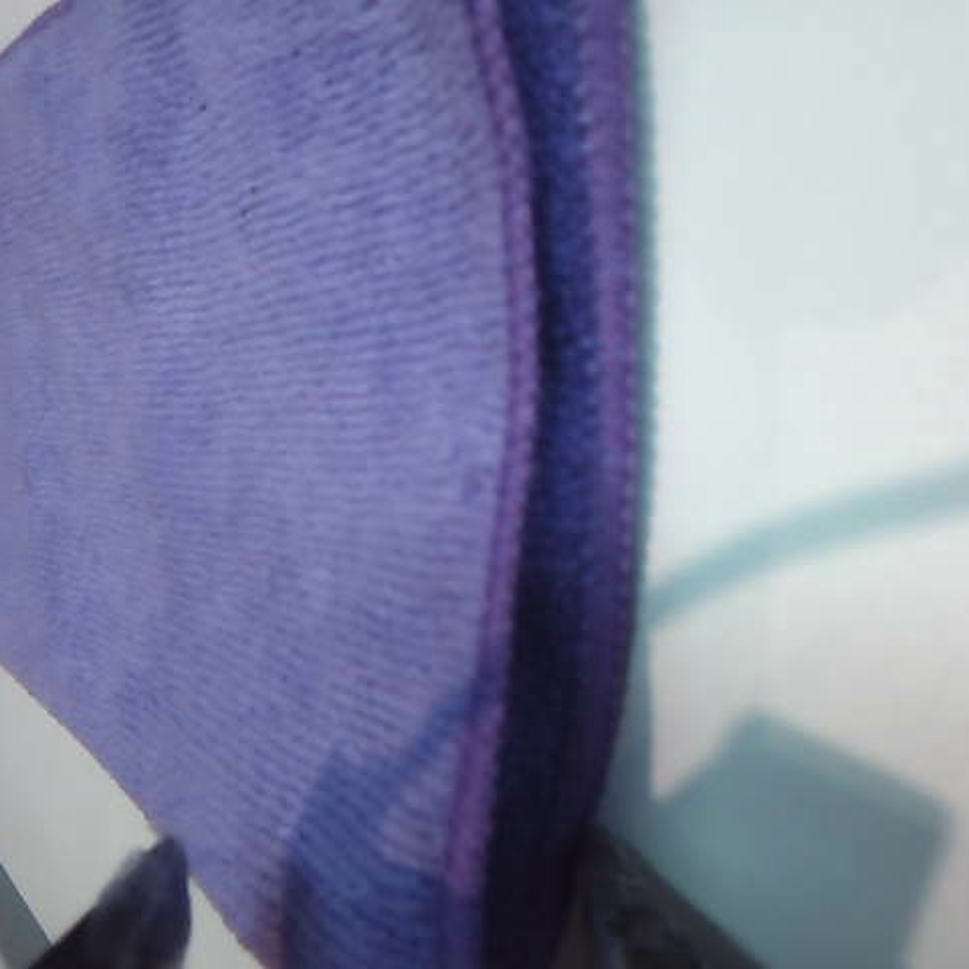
how far in front of the tool tip is the cloth at (255,287), along the approach
(in cm) A rough figure will do.
In the pointing direction, the distance still to close between the jaws and the cloth at (255,287) is 7 centimetres.
Horizontal alignment with the cloth at (255,287) requires moving which way, left or right?
From the hand's current position, the cloth at (255,287) is to the left.
What's the end-effector-frame vertical offset between the gripper's line and the cloth at (255,287) in cm? A rough figure will do.
Relative to where the jaws point in the wrist view, the cloth at (255,287) is 4 centimetres up.
